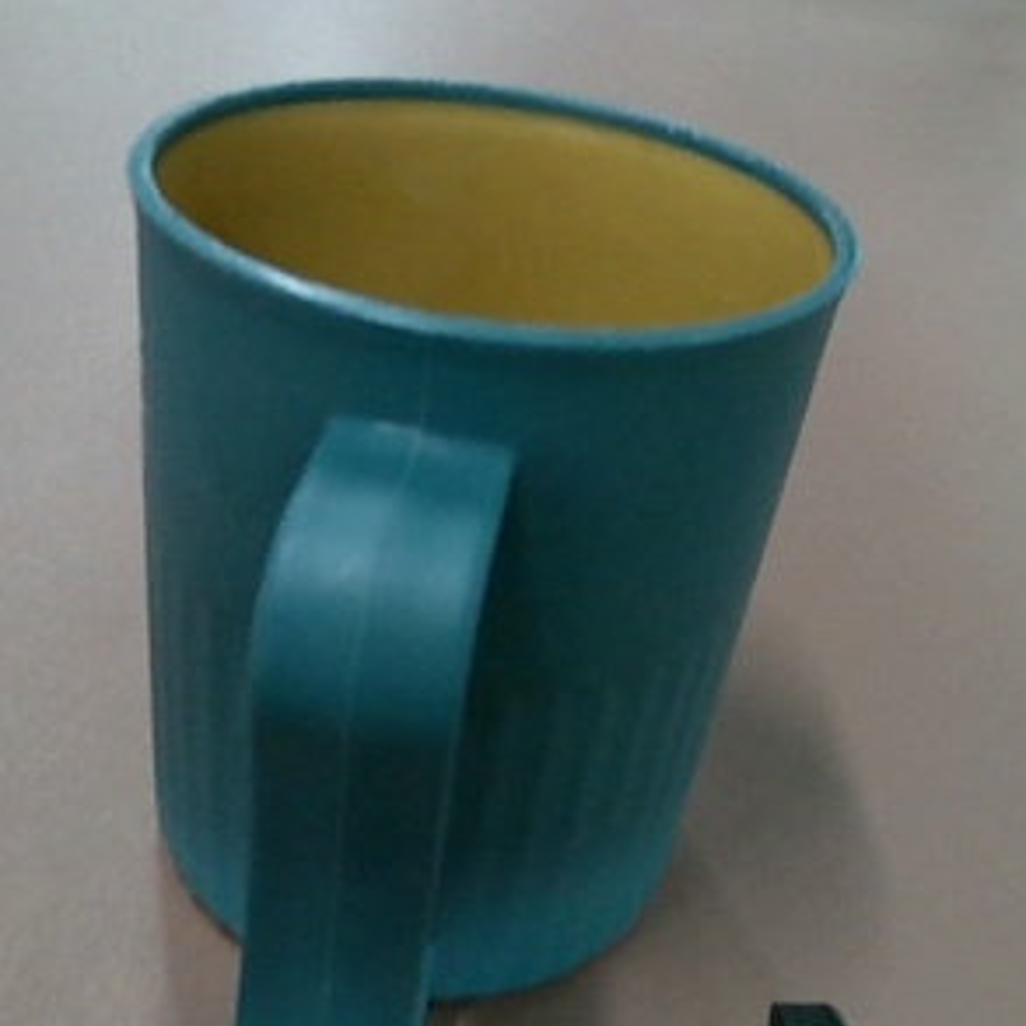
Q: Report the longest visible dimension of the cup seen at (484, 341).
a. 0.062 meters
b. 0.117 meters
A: b
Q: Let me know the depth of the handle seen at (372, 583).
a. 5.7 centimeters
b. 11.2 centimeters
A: b
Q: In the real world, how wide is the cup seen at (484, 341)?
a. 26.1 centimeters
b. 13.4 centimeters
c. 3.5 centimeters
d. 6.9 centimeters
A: d
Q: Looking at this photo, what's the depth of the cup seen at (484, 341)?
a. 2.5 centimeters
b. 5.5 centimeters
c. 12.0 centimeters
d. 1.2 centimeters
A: c
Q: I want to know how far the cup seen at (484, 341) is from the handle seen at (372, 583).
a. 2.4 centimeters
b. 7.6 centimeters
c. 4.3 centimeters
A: a
